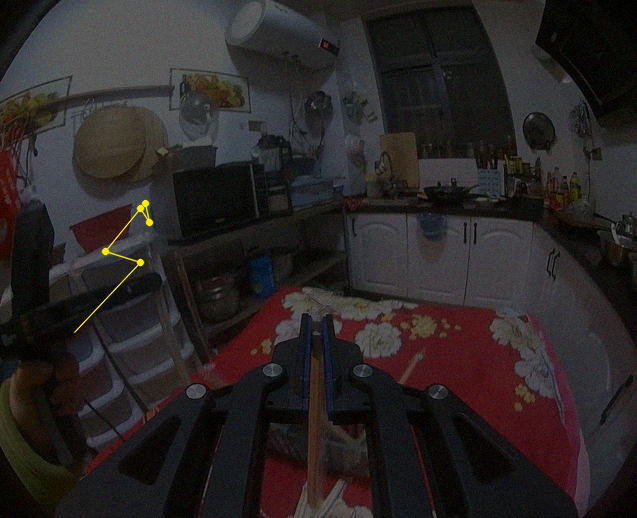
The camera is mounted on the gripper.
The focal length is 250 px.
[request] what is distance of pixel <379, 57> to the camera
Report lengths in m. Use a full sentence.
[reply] Pixel <379, 57> appears at a camera distance of 1.64 metres.
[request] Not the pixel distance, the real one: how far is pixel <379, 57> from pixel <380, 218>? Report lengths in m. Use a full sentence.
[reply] The Euclidean distance from pixel <379, 57> to pixel <380, 218> measures 1.66 metres.
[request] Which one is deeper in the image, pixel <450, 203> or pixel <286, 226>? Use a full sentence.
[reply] Out of pixel <286, 226> and pixel <450, 203>, the one further from the camera is pixel <286, 226>.
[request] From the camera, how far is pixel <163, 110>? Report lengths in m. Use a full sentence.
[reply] The distance between the camera and pixel <163, 110> comes out to 0.90 metres.
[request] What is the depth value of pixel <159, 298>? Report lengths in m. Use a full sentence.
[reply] Relative to the camera, pixel <159, 298> sits at a depth of 0.20 metres.
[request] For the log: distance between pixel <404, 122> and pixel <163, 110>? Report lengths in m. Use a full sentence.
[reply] The distance of pixel <404, 122> from pixel <163, 110> is about 1.87 metres.
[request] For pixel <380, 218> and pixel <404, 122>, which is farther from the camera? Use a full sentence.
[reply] Measured from the camera, the farther of pixel <380, 218> and pixel <404, 122> is pixel <404, 122>.
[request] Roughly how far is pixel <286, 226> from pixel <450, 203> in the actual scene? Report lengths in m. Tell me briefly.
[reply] Straight-line distance, pixel <286, 226> to pixel <450, 203>: 1.11 metres.
